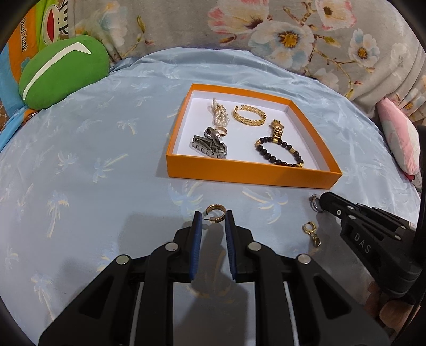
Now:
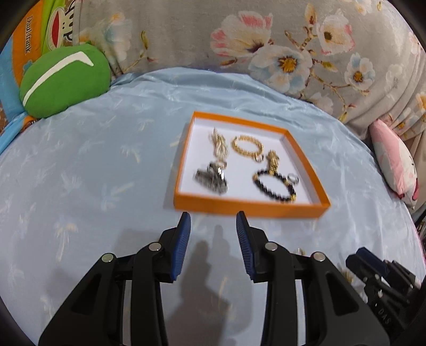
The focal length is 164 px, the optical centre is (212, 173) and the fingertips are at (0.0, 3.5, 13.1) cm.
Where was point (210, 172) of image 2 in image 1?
[208, 137]
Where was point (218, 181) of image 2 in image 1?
[217, 147]
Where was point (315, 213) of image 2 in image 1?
[326, 181]
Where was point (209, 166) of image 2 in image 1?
[207, 132]
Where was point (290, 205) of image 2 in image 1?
[298, 169]
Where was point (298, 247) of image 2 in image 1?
[308, 221]
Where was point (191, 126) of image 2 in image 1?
[189, 98]
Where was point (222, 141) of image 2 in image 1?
[222, 110]
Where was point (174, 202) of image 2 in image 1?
[168, 169]
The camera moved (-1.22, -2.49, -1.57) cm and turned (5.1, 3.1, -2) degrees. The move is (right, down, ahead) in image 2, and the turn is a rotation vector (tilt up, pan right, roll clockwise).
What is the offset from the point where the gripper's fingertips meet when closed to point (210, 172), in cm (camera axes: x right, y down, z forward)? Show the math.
Same point in image 1: (208, 137)
Lens distortion: small
With the camera's turn undone = (208, 137) rotated by (-5.1, -3.1, 2) degrees = (200, 152)
Parallax in y = 152 − 172 = -20 px
Pixels from centre = 152 − 173 = -21 px
Depth = (focal length × move down − pixels from centre × move ahead) / parallax = (164 × (-2.49) − (-21) × (-1.57)) / (-20) = (-408.36 − 32.97) / (-20) = -441.33 / (-20) = 22.1 cm
Right of the camera = (x − centre x) × depth / focal length = (210 − 212) × 22.1 / 164 = -0.3 cm
Down from the camera = (y − centre y) × depth / focal length = (172 − 173) × 22.1 / 164 = -0.1 cm
Offset = (right, down, depth) − fingertips = (-0.3, -0.1, 22.1) − (0.0, 3.5, 13.1) = (-0.3, -3.6, 9.0) cm
Would the fingertips close on that exact spot? no
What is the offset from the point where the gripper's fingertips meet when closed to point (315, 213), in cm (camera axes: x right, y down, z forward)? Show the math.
Same point in image 1: (326, 181)
Lens distortion: too large to triangulate
Depth ≈ 19.1 cm
Right of the camera ≈ 14.4 cm
Down from the camera ≈ 5.6 cm
Offset = (right, down, depth) − fingertips = (14.4, 5.6, 19.1) − (0.0, 3.5, 13.1) = (14.4, 2.1, 6.0) cm
Would the fingertips close on that exact spot? no
